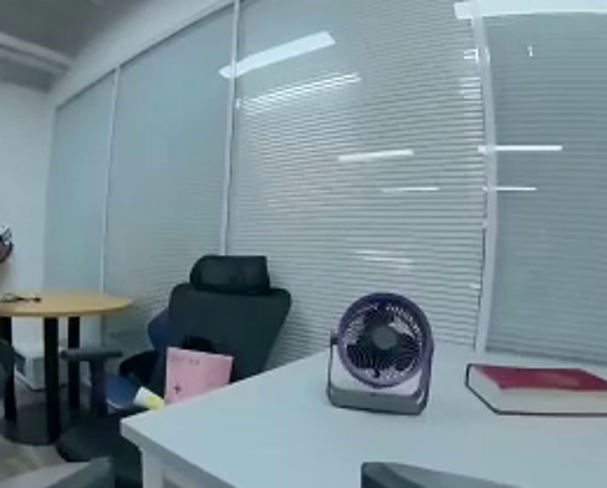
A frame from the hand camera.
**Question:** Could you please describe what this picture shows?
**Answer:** It shows an office-like room with a small fan and a book on a white table, a black chair holding a pink item, a round wooden table, and glass panels with blinds behind them.

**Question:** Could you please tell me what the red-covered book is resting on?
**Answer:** The book is on the white table.

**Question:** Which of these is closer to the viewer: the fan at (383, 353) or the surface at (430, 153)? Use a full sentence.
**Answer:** For the fan at (383, 353) versus the surface at (430, 153), closer to the camera is the fan at (383, 353).

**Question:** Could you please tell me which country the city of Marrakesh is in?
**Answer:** Morocco

